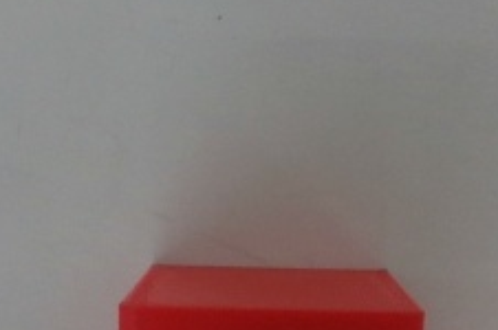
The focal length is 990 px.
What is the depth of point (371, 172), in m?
0.205
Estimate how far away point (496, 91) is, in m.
0.202
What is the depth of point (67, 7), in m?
0.201
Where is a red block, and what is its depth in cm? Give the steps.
Pixel: (221, 324)
Edges: (120, 323), (421, 323)
Span in the image = 421 - 120 = 301 px
Physical span ≈ 5.6 cm
Depth = focal length · physical span / span in the image = 990 · 5.6 / 301 = 18.4 cm
